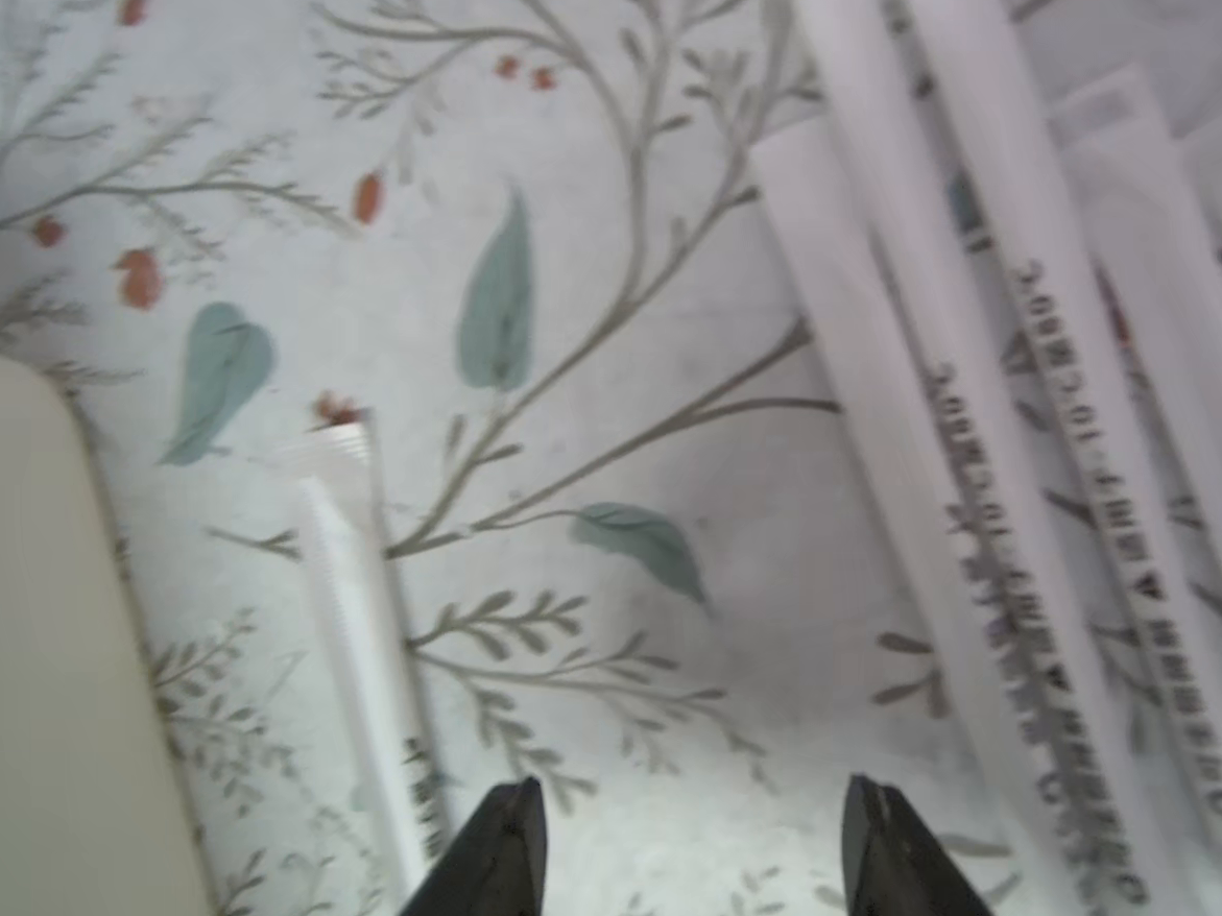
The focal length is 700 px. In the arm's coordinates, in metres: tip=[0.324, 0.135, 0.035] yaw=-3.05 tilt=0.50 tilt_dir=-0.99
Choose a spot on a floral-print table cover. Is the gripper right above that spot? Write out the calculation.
Floral-print table cover: pixel (278, 123)
Spot straight below the gripper: (725, 759)
Error right in the image ≈ -0.083 m
Error up in the image ≈ 0.102 m
Image right, in the arm's axes = (cos(yaw), sin(yaw)) = (cos(-3.05), sin(-3.05)) = (-0.996, -0.091)
Image up, in the arm's axes = (-sin(yaw), cos(yaw)) = (0.091, -0.996)
Move = error right * image right + error up * image up = -0.083 * (-0.996, -0.091) + 0.102 * (0.091, -0.996) = (0.092, -0.094) m
Target = tip + move = (0.324, 0.135) + (0.092, -0.094) = (0.416, 0.041) m
Length of the move = sqrt(0.092^2 + (-0.094)^2) = 0.132 m
Lined up (within 0.02 m)? 0.132 >= 0.02, so no
